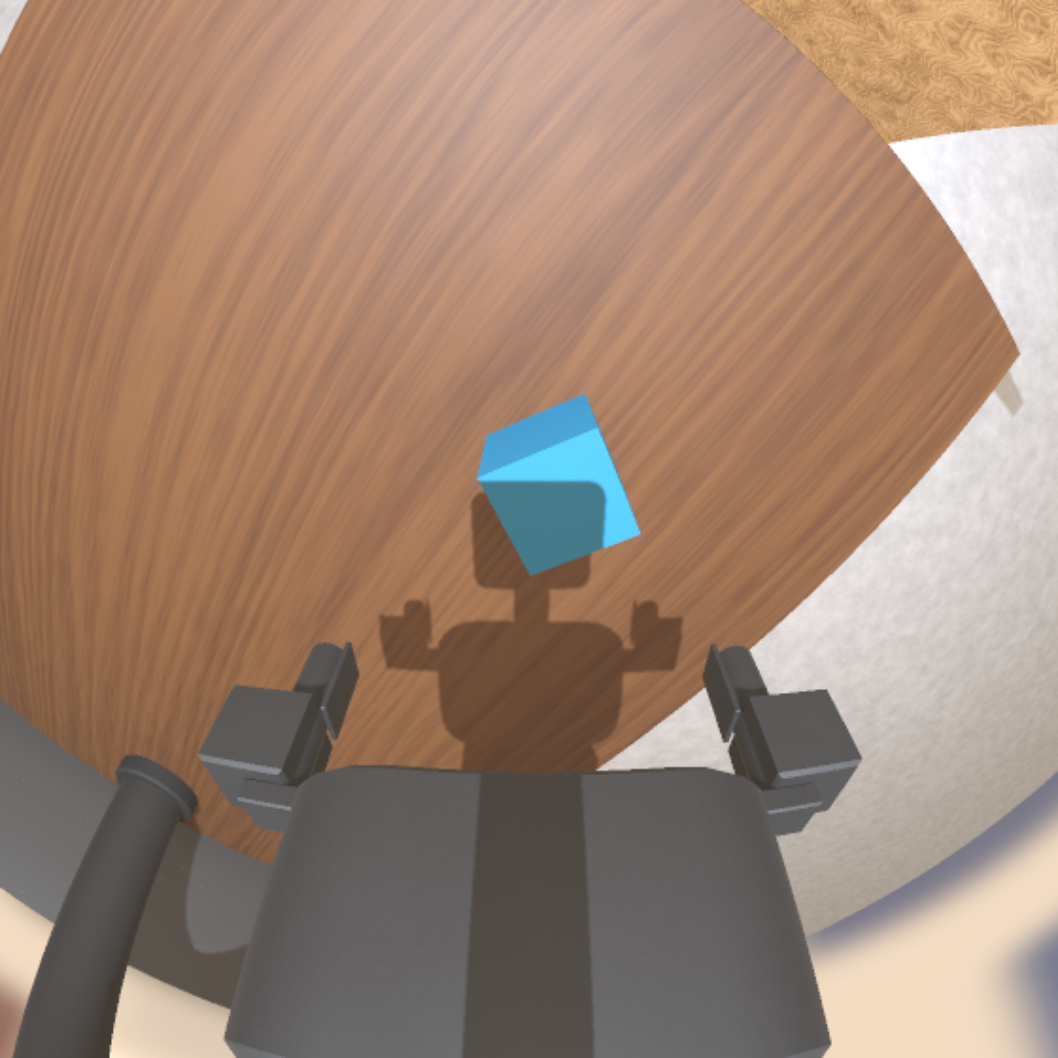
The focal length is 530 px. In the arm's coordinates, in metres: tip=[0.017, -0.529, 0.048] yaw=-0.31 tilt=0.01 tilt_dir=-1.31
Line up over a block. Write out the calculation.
Block: pixel (556, 486)
Where the gripper would land: (530, 524)
Offset right in the image ≈ 0.010 m
Offset up in the image ≈ 0.016 m
Image right, in the arm's axes = (cos(yaw), sin(yaw)) = (cos(-0.31), sin(-0.31)) = (0.952, -0.305)
Image up, in the arm's axes = (-sin(yaw), cos(yaw)) = (0.305, 0.952)
Move = offset right * image right + offset up * image up = 0.010 * (0.952, -0.305) + 0.016 * (0.305, 0.952) = (0.014, 0.012) m
New position = tip + move = (0.017, -0.529) + (0.014, 0.012) = (0.031, -0.517) m
Length of the move = sqrt(0.014^2 + 0.012^2) = 0.018 m
Lined up already (within 0.02 m)? 0.018 < 0.02, so yes
